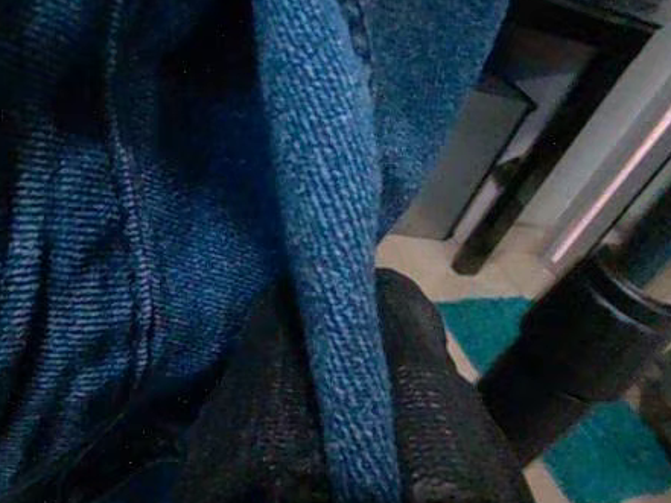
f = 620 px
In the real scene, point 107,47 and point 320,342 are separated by 3.9 centimeters, point to point.
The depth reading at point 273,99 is 6.3 centimeters.
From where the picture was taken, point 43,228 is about 6.8 centimeters away.
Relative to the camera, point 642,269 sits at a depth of 16.3 centimeters.
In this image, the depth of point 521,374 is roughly 18.8 centimeters.
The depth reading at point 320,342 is 6.3 centimeters.
